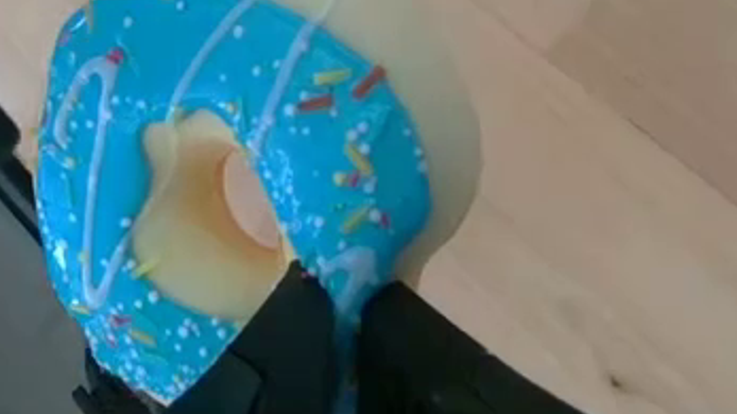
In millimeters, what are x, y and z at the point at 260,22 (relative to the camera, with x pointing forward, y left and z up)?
(91, 15, 25)

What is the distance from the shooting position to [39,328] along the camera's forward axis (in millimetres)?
1517

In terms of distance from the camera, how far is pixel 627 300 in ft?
0.754

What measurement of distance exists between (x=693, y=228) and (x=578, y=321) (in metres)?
0.046

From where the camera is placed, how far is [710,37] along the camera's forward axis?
0.673 feet

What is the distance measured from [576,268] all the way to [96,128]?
172mm

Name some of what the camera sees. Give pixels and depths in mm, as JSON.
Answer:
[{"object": "blue donut", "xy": [224, 181], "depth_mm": 108}]

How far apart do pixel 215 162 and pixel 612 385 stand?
0.587 feet

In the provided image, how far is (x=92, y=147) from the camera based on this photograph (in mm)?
105

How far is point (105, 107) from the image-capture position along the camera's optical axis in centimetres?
10.2

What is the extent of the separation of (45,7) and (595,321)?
0.261 meters

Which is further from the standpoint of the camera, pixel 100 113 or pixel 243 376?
pixel 100 113

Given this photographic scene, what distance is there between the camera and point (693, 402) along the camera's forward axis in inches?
9.04

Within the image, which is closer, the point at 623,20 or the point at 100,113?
the point at 100,113

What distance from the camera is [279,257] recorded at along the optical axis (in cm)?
10.9

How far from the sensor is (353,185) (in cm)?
8.9

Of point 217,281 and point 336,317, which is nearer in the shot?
point 336,317

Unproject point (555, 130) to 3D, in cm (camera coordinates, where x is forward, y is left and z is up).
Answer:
(22.6, -5.8, 2.5)
